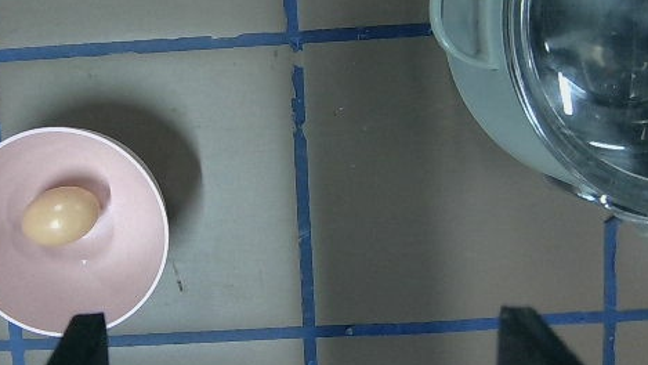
What would you say the width of the egg is?
=> 5.7 cm
How far does the camera sit from the egg?
=> 47.0 cm
Find the distance between the pot and the camera.
=> 39.8 cm
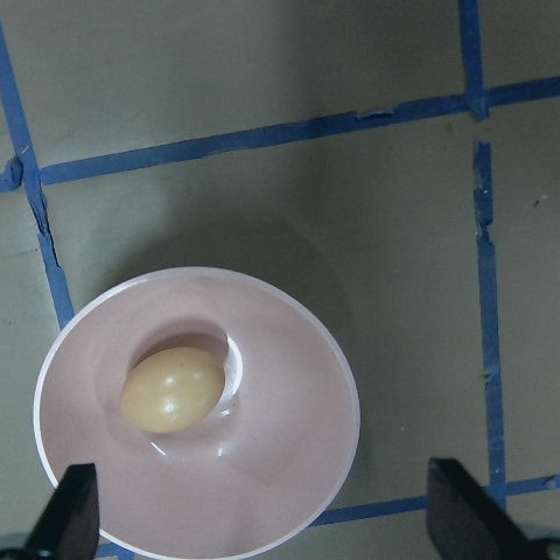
How far does the camera sit from the egg?
=> 27.7 cm
